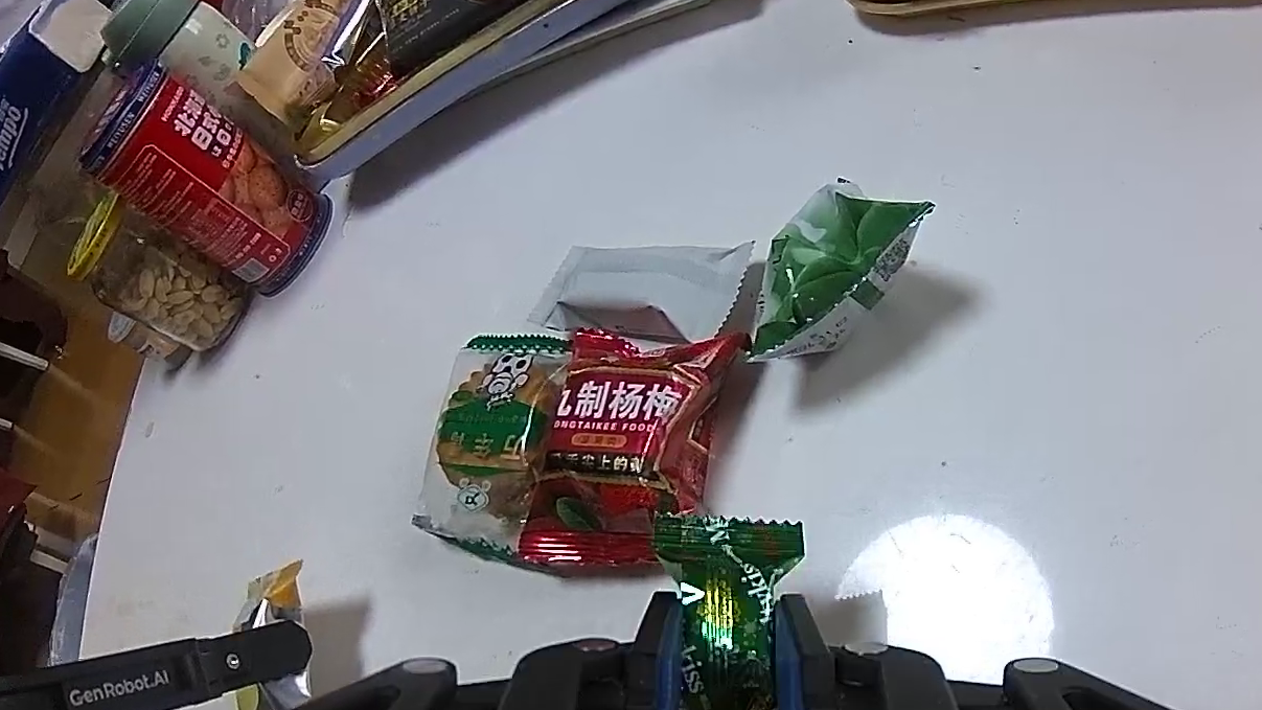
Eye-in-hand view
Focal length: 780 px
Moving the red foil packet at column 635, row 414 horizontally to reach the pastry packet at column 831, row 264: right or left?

right

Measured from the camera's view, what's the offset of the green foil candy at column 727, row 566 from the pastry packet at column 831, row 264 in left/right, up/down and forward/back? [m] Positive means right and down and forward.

[-0.029, +0.070, -0.073]

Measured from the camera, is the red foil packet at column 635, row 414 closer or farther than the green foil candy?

farther

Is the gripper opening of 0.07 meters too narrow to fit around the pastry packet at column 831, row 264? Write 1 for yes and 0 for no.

0

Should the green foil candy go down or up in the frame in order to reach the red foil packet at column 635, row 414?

up

